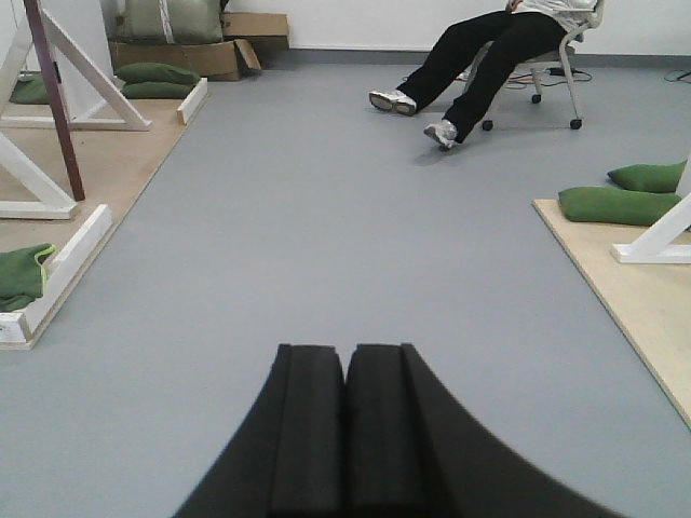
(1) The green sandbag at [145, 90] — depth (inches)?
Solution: 123.1
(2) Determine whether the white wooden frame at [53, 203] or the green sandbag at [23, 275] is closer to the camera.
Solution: green sandbag
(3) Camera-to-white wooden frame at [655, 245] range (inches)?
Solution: 67.7
